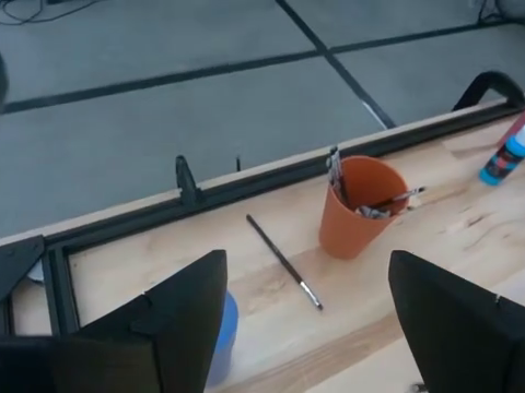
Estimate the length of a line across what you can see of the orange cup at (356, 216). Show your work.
Actual span ≈ 11.9 cm
Edge pixels: (337, 257), (383, 163)
Apparent span = √((383 - 337)² + (257 - 163)²) = 105 px
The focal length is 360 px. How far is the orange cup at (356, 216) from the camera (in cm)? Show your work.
Depth = focal length · actual span / apparent span = 360 · 11.9 / 105 = 40.8 cm
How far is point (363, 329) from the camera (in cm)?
37.6
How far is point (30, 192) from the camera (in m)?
1.392
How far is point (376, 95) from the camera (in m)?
2.086
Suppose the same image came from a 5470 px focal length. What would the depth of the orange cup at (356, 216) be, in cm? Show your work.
Depth = focal length · actual span / apparent span = 5470 · 11.9 / 105 = 619.9 cm
